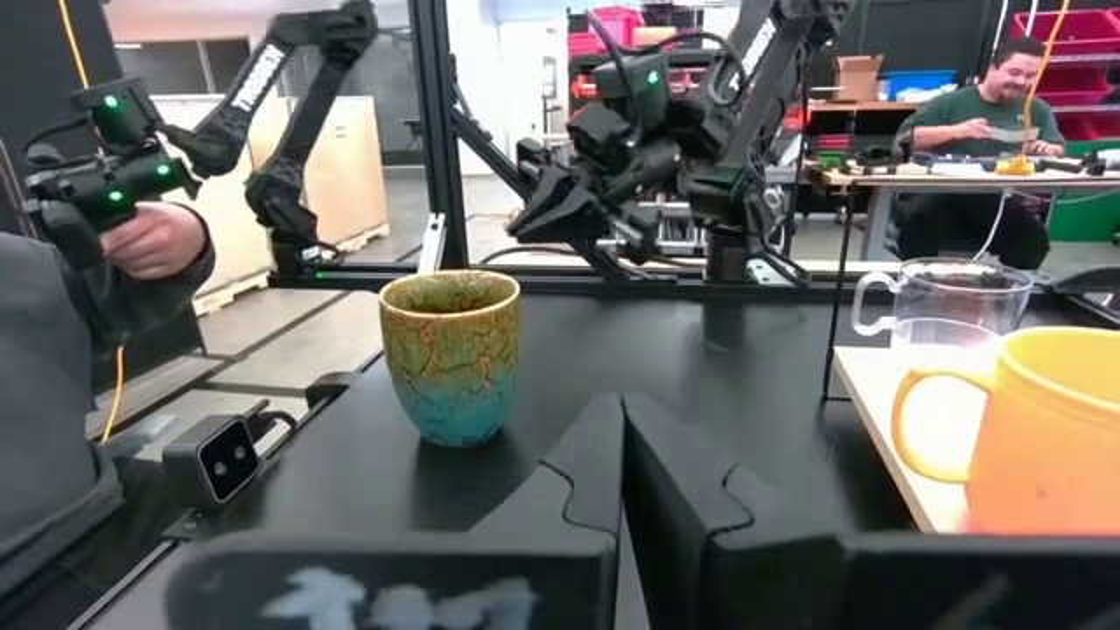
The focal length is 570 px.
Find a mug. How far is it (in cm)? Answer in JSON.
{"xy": [452, 357], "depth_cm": 37.0}
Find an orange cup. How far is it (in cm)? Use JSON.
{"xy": [1033, 429], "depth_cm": 22.1}
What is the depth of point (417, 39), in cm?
64.7
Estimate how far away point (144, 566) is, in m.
0.32
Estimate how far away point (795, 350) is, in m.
0.55
